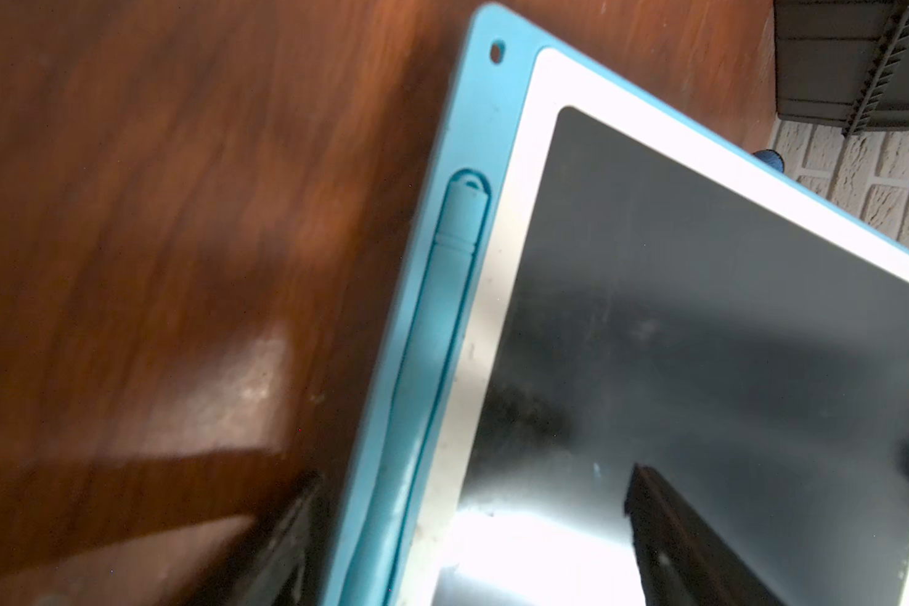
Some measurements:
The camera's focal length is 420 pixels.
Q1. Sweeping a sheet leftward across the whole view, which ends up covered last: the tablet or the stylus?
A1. the stylus

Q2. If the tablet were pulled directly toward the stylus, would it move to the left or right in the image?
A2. left

